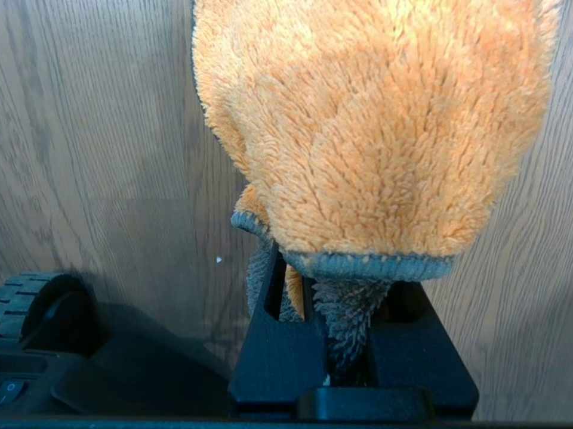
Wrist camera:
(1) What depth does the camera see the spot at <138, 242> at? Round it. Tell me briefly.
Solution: 0.50 metres or so.
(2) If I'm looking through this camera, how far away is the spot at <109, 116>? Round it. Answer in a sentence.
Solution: It's roughly 0.44 metres from the lens.
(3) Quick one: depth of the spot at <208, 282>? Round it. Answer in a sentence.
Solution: It's about 0.52 metres away.
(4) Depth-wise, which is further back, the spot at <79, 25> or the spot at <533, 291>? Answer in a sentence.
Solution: The spot at <533, 291> is the more distant one.
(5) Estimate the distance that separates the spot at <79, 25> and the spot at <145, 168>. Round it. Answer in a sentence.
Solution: I'd say 0.16 metres.
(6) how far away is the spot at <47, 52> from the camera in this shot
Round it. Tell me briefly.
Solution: Looks like 0.42 metres.
